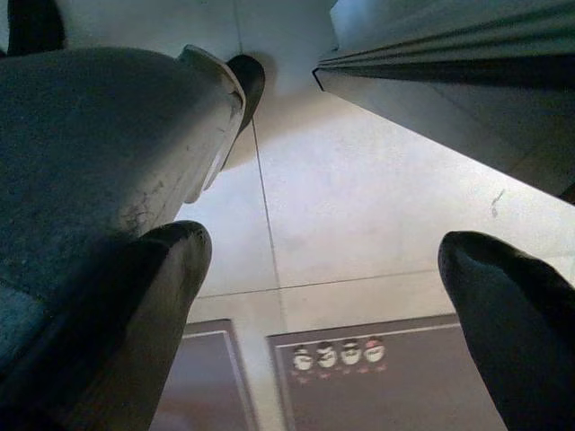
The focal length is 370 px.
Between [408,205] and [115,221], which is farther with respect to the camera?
[408,205]

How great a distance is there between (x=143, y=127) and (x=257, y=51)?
1.505 feet

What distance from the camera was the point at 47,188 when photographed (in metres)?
0.082

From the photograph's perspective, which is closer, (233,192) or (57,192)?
(57,192)

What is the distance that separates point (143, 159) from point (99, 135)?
0.013 metres

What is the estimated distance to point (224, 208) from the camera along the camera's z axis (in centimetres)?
62.3

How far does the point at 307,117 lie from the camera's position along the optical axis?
56.4 cm

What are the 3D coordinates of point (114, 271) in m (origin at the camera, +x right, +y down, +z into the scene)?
(-0.031, 0.011, 0.065)

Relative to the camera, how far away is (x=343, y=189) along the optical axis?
0.604 meters

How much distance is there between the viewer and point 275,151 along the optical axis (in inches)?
23.16

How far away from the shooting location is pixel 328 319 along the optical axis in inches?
26.59

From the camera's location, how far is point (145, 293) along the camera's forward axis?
65mm

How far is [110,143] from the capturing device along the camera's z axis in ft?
0.329

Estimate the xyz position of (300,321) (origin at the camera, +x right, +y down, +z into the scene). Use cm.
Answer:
(2.4, 20.5, 67.9)

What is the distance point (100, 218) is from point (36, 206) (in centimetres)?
1.3

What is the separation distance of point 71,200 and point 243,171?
0.520m

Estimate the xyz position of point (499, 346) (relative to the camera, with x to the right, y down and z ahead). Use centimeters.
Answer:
(4.5, 2.9, 7.7)

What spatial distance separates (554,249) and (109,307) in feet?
2.466

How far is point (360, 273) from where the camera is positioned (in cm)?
66.3

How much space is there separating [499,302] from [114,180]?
94 millimetres
